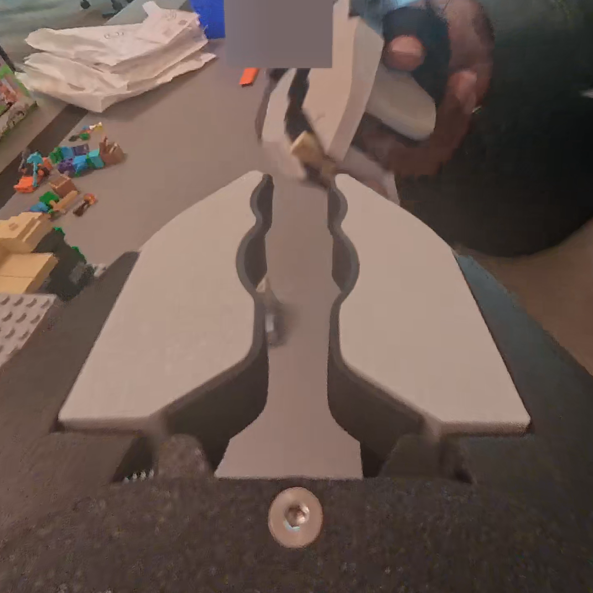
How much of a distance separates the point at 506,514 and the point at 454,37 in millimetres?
218

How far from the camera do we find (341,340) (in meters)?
0.08

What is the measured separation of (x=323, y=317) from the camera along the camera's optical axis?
29.1cm

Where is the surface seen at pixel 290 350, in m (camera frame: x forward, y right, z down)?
(0.284, -0.003, 0.029)

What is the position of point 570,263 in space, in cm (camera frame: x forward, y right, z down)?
(27.6, 17.1, -2.3)

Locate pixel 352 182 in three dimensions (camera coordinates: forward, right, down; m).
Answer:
(0.116, 0.015, -0.031)

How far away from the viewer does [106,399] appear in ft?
0.23

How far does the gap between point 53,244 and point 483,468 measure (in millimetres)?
271

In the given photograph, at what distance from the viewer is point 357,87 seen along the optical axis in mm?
137

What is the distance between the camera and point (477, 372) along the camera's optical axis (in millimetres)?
73

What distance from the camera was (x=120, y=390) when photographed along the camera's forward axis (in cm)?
7.0

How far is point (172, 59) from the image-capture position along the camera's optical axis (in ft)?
1.80

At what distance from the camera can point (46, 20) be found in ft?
10.61

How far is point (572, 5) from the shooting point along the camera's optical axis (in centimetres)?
23.0
